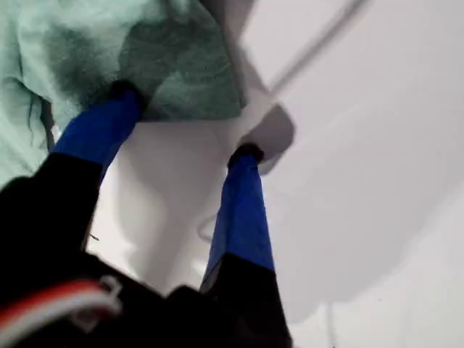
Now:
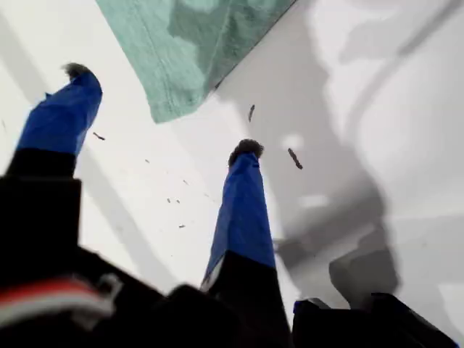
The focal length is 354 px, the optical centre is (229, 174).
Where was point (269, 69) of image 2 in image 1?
out of view
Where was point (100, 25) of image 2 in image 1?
out of view
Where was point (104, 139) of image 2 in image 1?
out of view
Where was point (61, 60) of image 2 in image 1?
out of view
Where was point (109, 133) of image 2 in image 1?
out of view
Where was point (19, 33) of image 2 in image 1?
out of view
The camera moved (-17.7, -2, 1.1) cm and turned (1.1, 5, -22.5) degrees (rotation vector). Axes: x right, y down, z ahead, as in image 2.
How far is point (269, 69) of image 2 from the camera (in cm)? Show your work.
Same point in image 1: out of view, so can't triangulate
Estimated depth ≈ 19.0 cm
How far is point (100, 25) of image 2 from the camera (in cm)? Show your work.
Same point in image 1: out of view, so can't triangulate
Estimated depth ≈ 21.3 cm
